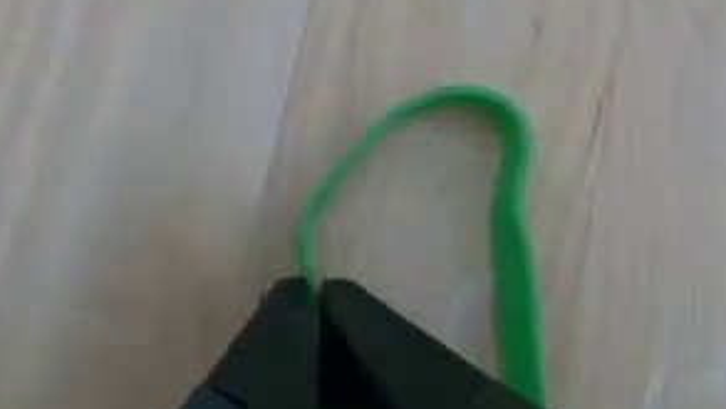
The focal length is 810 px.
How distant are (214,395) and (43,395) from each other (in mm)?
32

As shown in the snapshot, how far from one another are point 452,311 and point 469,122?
24 mm

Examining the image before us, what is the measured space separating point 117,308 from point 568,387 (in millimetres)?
58

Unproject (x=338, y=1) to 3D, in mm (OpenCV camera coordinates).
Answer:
(-3, -26, 103)

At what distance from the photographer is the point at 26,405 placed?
0.091 metres

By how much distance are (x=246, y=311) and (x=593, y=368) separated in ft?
0.148

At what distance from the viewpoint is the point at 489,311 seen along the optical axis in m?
0.106

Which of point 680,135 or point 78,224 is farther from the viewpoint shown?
point 680,135

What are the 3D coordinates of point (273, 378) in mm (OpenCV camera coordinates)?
(-9, 16, 75)

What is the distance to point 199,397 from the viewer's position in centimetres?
7.1

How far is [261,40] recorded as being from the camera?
0.100 m

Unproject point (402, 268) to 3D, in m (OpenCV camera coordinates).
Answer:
(0.004, 0.008, 0.103)

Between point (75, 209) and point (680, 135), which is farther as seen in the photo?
point (680, 135)

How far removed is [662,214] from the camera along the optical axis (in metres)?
0.112

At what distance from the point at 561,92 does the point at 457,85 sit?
0.014 meters

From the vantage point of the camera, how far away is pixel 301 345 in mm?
84

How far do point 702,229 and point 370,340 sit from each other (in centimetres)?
5.3

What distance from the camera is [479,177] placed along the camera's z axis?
107 millimetres

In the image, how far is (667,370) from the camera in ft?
0.365

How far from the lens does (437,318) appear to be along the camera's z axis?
0.104 meters
